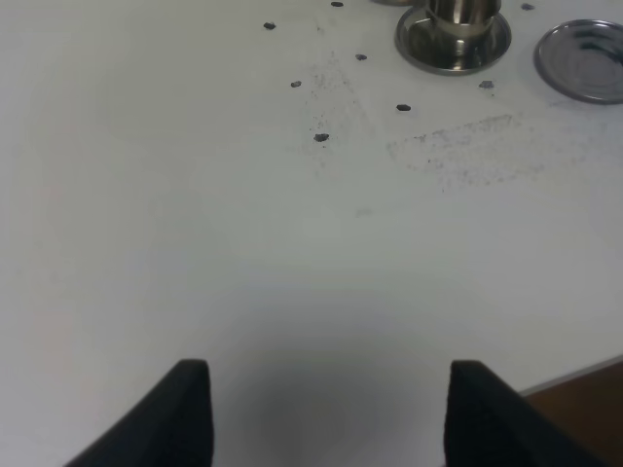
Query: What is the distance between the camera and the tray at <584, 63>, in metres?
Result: Close to 0.464 metres.
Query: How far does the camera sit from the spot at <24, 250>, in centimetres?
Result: 40.4 centimetres from the camera.
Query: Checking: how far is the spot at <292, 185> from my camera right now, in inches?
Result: The camera is 16.6 inches from the spot at <292, 185>.
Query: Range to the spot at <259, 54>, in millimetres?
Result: Maybe 498 millimetres.
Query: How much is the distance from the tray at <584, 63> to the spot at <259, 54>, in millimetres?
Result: Estimated: 258 millimetres.
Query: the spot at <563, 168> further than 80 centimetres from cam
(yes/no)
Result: No
